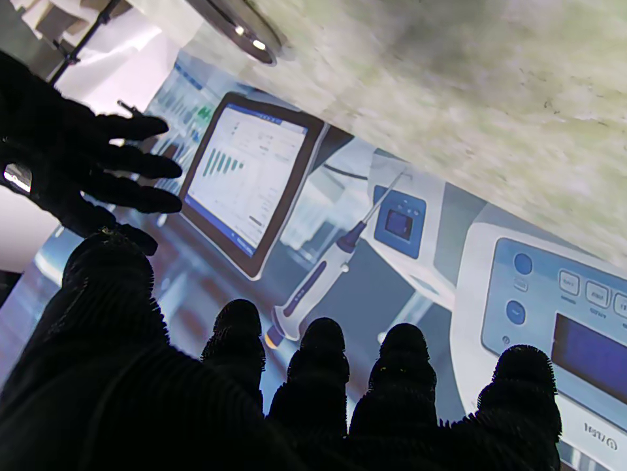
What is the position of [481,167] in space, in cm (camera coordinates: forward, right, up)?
(41.4, 19.2, 7.7)

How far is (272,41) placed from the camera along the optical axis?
424 millimetres

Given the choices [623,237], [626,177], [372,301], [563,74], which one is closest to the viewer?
[563,74]

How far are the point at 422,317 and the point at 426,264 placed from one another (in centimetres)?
8.3

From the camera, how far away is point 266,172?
801 millimetres

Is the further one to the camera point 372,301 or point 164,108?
point 164,108

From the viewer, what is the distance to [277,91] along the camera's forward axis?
2.247 feet

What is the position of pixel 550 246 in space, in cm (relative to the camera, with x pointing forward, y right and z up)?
(50.9, 33.2, -1.5)

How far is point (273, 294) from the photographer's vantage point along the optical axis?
0.687m

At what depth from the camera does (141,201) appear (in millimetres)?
251

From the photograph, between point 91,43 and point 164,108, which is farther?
point 91,43

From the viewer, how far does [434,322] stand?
1.772ft

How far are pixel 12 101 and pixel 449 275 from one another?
540 millimetres

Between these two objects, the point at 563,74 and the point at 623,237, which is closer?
the point at 563,74

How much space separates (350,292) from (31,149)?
1.598 feet

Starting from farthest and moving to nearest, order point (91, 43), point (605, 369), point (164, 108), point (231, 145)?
point (91, 43)
point (164, 108)
point (231, 145)
point (605, 369)

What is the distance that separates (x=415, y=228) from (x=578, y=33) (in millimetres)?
433

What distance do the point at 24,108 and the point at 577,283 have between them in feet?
2.011

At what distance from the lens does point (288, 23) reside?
376mm

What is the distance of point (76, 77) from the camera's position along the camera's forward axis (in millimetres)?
1221

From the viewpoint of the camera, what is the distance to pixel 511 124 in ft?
0.955

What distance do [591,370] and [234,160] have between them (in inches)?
29.89

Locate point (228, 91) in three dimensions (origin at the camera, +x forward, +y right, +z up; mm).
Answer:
(951, -228, 385)
